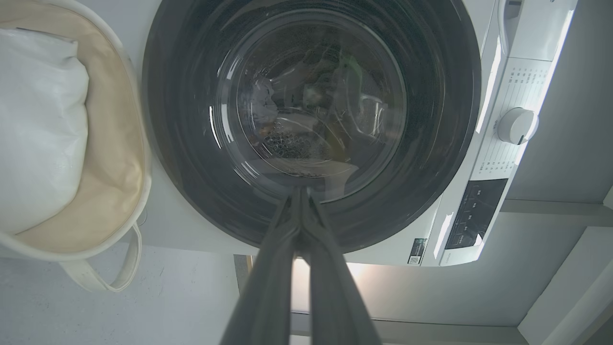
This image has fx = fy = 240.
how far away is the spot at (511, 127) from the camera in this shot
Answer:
I'd estimate 0.293 m.
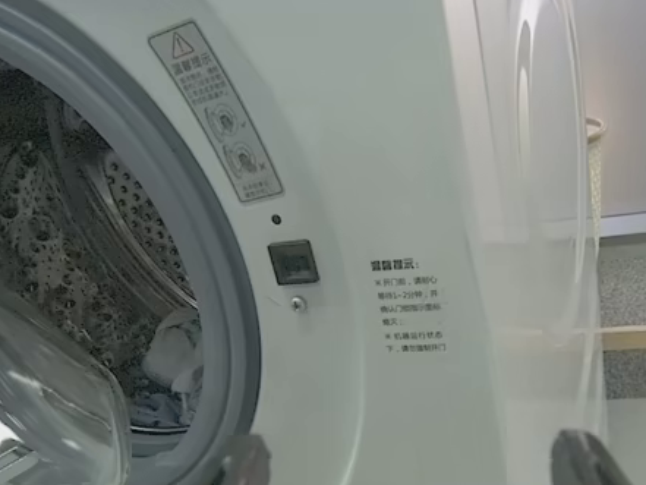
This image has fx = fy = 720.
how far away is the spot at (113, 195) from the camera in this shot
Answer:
I'd estimate 0.759 m.
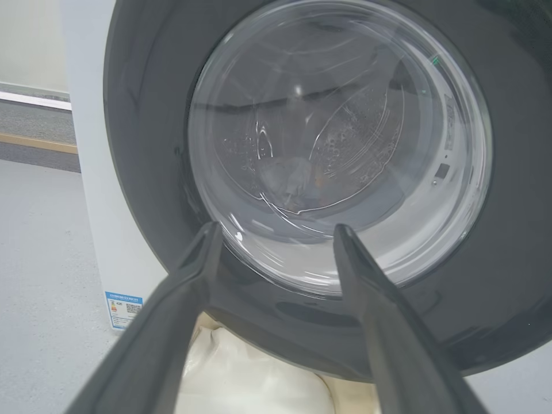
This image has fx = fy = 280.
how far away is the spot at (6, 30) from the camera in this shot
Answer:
I'd estimate 0.890 m.
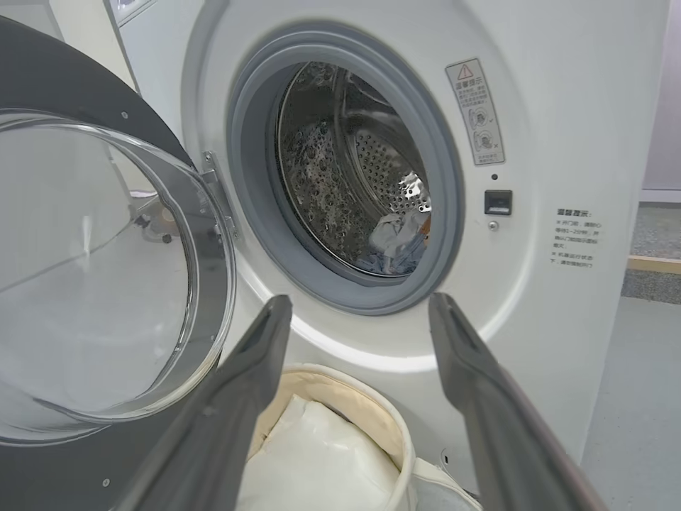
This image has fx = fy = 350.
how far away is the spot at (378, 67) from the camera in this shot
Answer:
I'd estimate 0.282 m.
